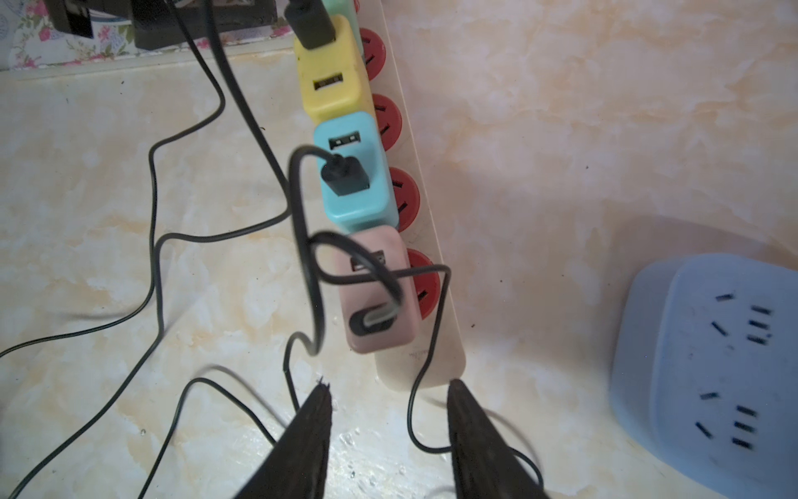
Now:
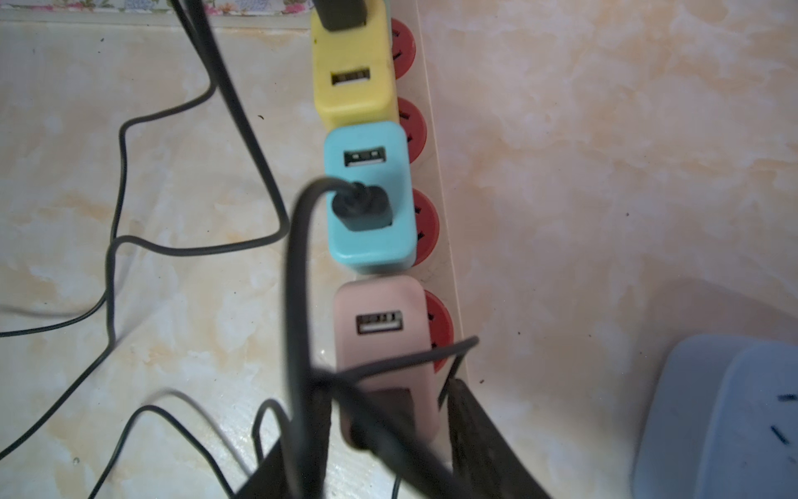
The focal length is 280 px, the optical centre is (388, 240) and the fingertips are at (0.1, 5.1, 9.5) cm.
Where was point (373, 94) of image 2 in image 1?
[347, 92]
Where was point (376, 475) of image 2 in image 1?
[392, 409]
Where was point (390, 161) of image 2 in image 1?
[363, 141]
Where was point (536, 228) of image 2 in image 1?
[508, 190]
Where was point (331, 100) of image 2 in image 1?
[316, 102]
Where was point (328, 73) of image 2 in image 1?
[311, 81]
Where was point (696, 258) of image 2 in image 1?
[652, 196]
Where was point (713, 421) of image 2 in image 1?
[663, 324]
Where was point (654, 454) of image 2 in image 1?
[623, 365]
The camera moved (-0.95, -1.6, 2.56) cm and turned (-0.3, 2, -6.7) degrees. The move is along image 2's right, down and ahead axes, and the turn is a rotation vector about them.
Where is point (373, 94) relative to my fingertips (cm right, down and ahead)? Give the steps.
Match in image 1: (347, 92)
Lens distortion: small, but non-square pixels can throw off triangulation
Depth by eye: about 8.9 cm
Right of the camera: about -0.5 cm
Down from the camera: about -4.3 cm
Offset = (right, down, depth) - fingertips = (-0.5, -4.3, 8.9) - (0.1, 5.1, 9.5) = (-0.6, -9.4, -0.6) cm
Between the fingers? no
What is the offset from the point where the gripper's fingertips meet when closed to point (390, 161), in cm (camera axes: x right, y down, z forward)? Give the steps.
Match in image 1: (363, 141)
Lens distortion: small, but non-square pixels can throw off triangulation
Depth by eye: about 8.5 cm
Right of the camera: about 0.0 cm
Down from the camera: about -2.2 cm
Offset = (right, down, depth) - fingertips = (0.0, -2.2, 8.5) - (0.1, 5.1, 9.5) = (-0.1, -7.3, -1.0) cm
Between the fingers? no
